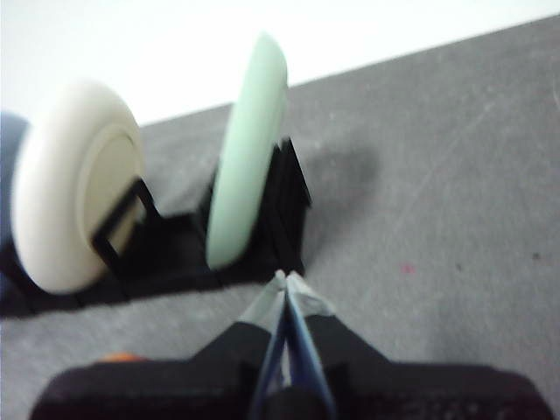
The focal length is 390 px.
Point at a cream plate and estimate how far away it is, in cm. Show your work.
Location: (75, 184)
Edges: (33, 282), (109, 88)
Apparent size = √((109 - 33)² + (282 - 88)²) = 208 px
True size ≈ 17.8 cm
Distance = focal length × true size / apparent size = 390 × 17.8 / 208 = 33.4 cm
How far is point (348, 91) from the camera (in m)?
0.642
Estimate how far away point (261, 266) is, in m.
0.339
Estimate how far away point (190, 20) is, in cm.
70.3
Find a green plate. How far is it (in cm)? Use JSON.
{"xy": [249, 144], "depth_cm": 25.5}
